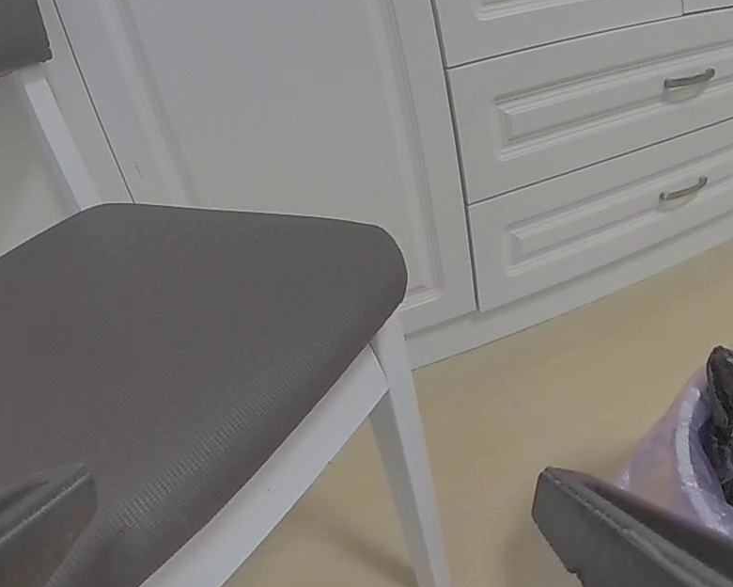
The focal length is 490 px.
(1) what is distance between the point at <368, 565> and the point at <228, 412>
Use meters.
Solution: approx. 0.456 m
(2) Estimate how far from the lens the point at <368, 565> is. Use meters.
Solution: approx. 0.535 m
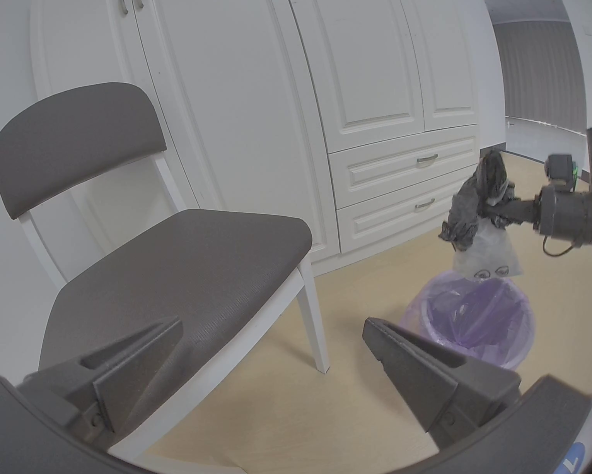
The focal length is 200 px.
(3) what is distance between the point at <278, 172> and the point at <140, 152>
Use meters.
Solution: approx. 0.359 m
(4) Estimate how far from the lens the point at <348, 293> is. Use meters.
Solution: approx. 0.687 m
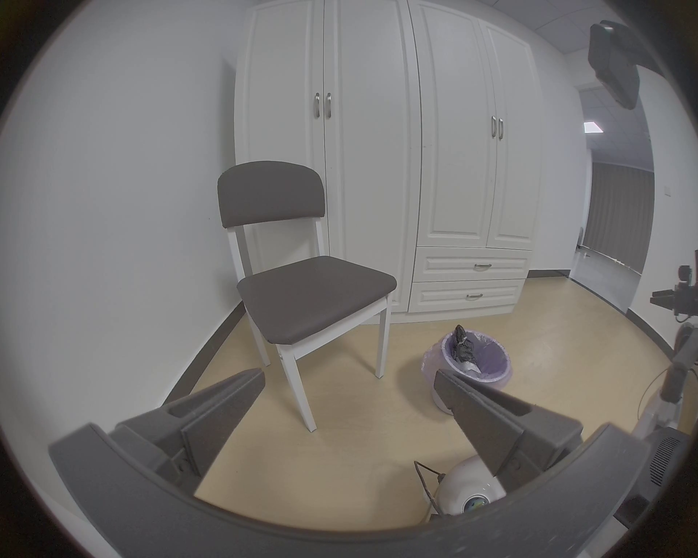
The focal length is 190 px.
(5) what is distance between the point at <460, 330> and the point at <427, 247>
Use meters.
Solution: approx. 0.420 m
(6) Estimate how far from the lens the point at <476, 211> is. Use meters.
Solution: approx. 0.765 m
